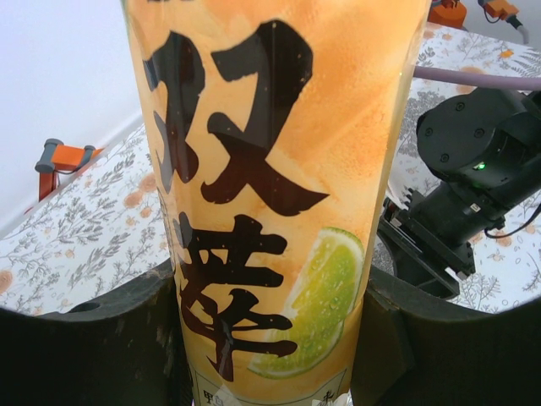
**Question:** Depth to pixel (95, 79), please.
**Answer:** Pixel (95, 79) sits about 0.569 m away.

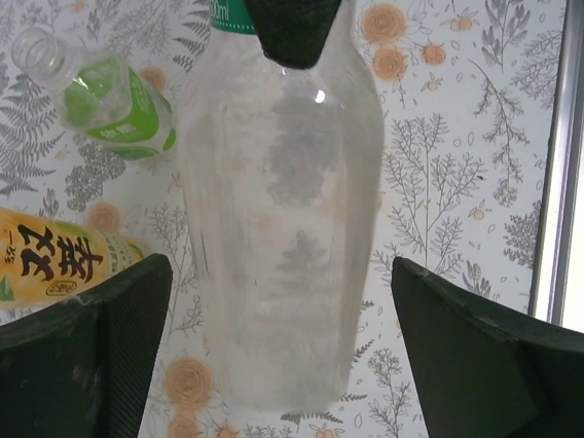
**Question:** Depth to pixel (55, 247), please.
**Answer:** Pixel (55, 247) sits about 0.248 m away.

